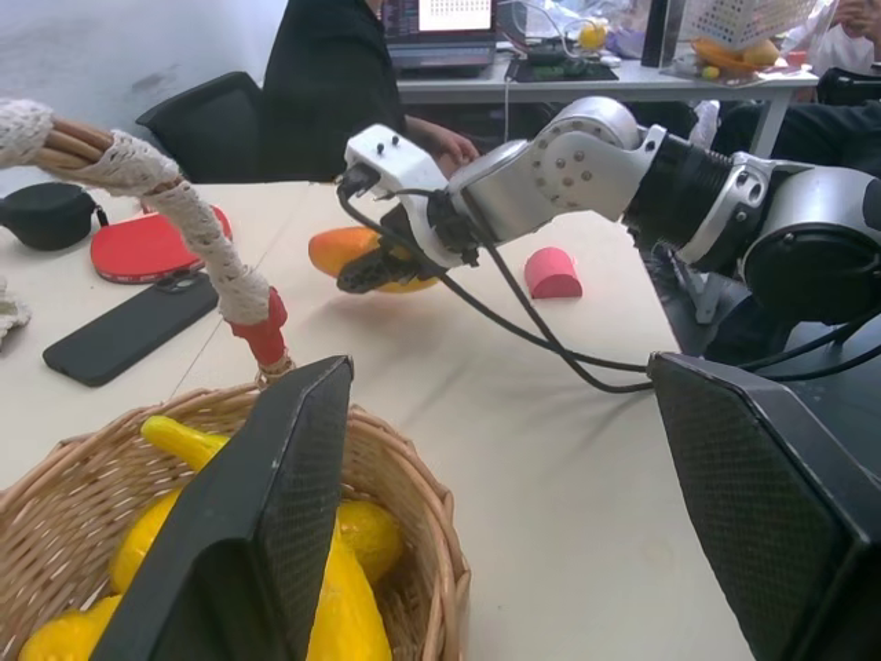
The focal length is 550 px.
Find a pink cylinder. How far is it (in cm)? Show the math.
Pixel: (555, 271)
Endpoints: (525, 275), (576, 271)
Span in the image = √((576 − 525)² + (275 − 271)²) = 51 px
Actual span ≈ 4.6 cm
Depth = focal length × actual span ÷ span in the image = 550 × 4.6 ÷ 51 = 49.6 cm
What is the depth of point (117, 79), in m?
0.850
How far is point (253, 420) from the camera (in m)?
0.073
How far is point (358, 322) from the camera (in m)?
0.478
